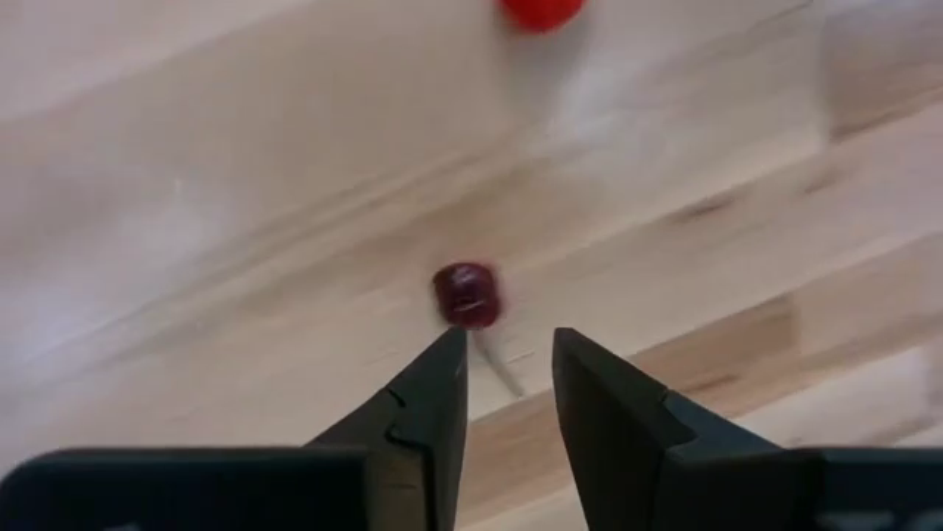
Q: Test: the small dark red cherry seen at (463, 280) width greater than 40 mm? Answer yes or no.
A: no
Q: what is distance of the small dark red cherry seen at (463, 280) to the camera
A: Maybe 138 mm.
